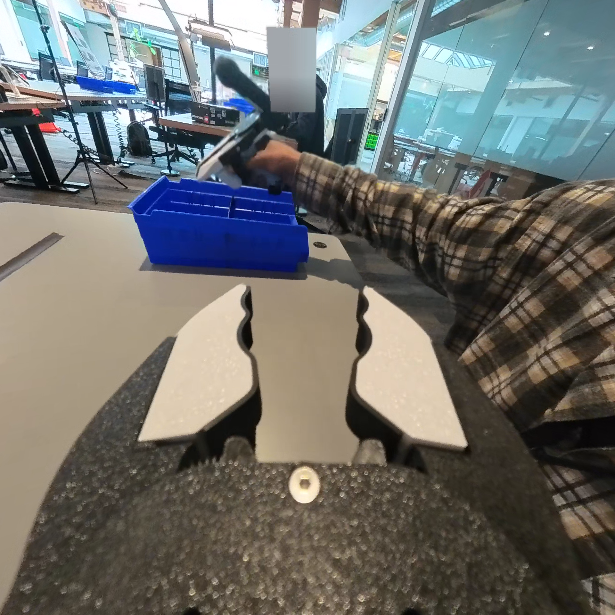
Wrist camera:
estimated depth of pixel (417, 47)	3.009 meters
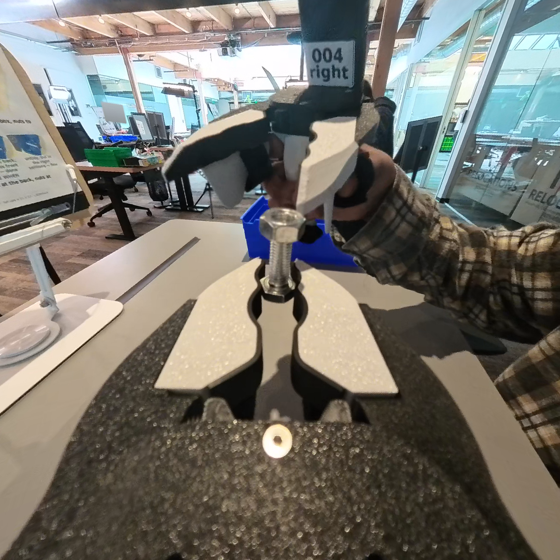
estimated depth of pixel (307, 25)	0.161 meters
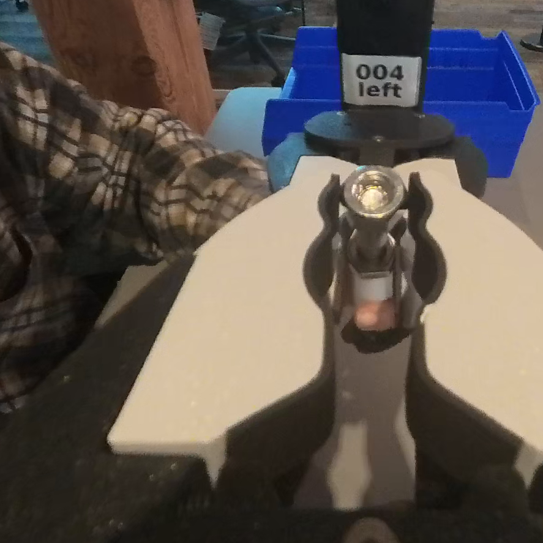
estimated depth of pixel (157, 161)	0.444 meters
